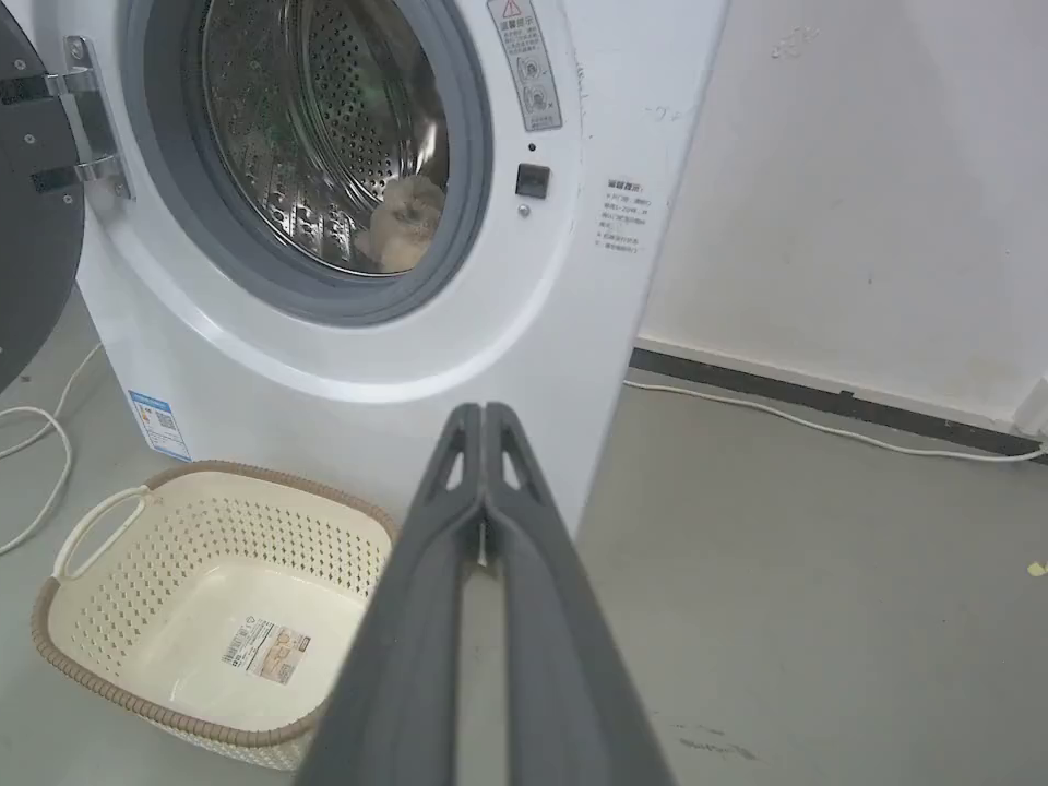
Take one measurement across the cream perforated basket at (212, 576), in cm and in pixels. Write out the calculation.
True size ≈ 25.2 cm
Endpoints: (151, 722), (258, 468)
Apparent size = sqrt((258 - 151)^2 + (722 - 468)^2) = 276 px
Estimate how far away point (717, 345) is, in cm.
95.4
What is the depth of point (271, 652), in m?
0.58
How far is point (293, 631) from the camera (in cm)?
59.9
